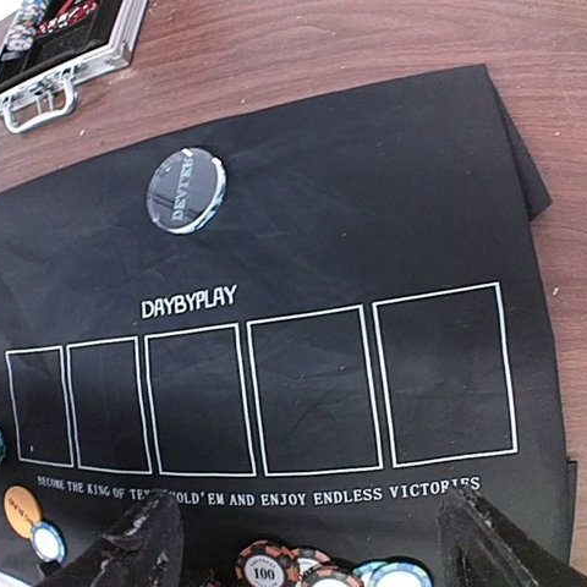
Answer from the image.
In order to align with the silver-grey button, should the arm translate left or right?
Left
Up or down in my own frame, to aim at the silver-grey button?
Up
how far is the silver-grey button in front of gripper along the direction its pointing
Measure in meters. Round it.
0.21 meters
